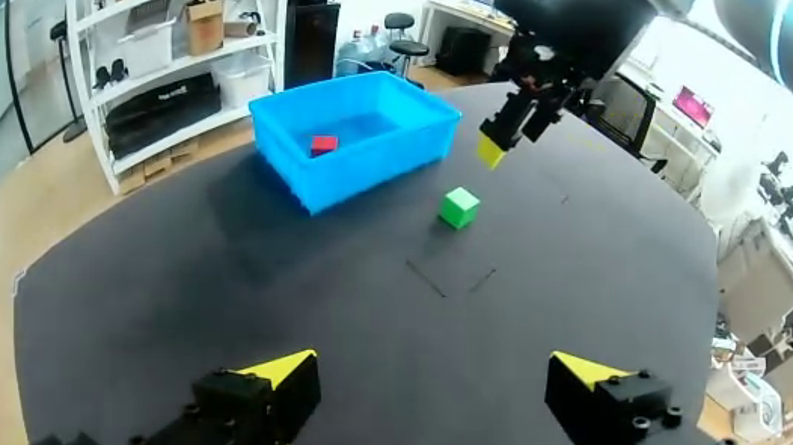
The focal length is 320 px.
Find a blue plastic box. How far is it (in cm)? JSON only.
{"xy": [409, 142], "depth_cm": 35.4}
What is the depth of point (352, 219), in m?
0.327
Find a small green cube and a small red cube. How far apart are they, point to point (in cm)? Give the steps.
Small green cube: pixel (459, 204), depth ≈ 33.4 cm
Small red cube: pixel (321, 144), depth ≈ 34.4 cm
Offset across the image ≈ 17.4 cm
Depth offset = 34.4 - 33.4 = 1.0 cm
Total distance = √(offset across the image² + depth offset²) = √(17.4² + 1.0²) = 17.4 cm
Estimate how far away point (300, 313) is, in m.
0.245
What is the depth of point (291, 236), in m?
0.294
